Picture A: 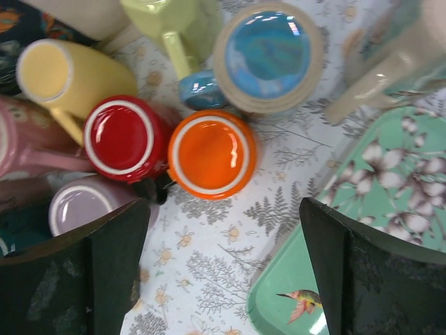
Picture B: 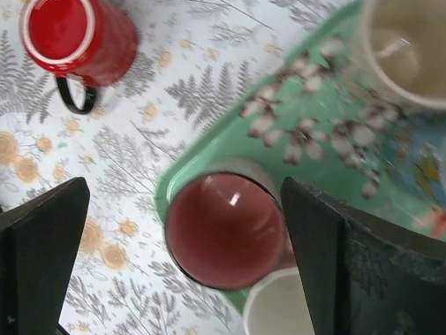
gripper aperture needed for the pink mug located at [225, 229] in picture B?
3.3 inches
